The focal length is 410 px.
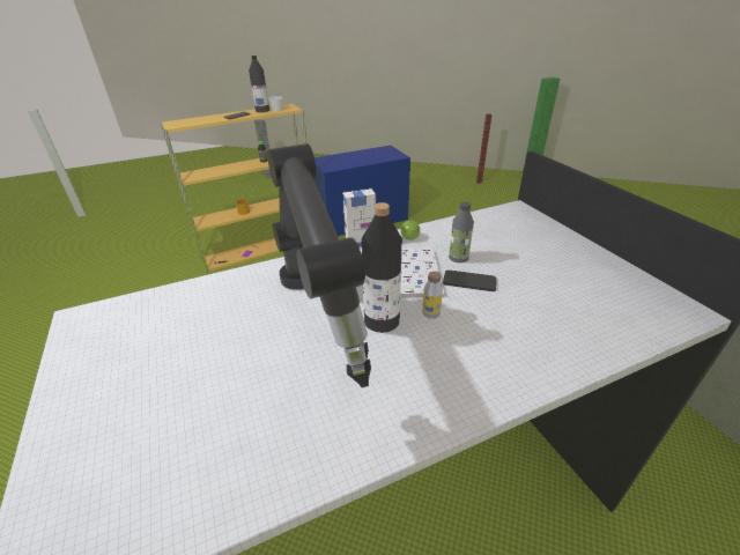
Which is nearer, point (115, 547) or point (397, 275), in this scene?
point (115, 547)

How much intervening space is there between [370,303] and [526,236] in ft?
2.208

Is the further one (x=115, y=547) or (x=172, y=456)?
(x=172, y=456)

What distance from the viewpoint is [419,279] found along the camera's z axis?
114.2 centimetres

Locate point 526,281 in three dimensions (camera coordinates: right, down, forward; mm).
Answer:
(434, 11, 1148)

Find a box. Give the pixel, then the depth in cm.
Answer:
(359, 213), 124.3 cm

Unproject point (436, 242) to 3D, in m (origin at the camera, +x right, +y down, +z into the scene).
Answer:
(0.213, -0.113, 1.328)

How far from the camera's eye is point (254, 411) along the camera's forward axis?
0.817m

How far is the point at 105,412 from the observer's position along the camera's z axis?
821 millimetres

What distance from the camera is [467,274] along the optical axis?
1166 mm

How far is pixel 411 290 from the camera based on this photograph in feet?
3.609

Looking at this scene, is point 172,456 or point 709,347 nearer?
point 172,456

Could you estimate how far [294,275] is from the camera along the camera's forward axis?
3.707ft

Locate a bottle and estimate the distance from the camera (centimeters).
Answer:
(433, 296), 98.9 centimeters

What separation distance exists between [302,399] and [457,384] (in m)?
0.320

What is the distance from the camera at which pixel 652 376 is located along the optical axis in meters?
1.237

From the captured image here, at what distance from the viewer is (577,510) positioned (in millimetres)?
1550

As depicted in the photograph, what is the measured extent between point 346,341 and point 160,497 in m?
0.403

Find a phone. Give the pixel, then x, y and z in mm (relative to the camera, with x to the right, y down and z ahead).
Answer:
[470,280], at (276, 8, 1143)

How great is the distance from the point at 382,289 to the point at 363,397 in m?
0.232
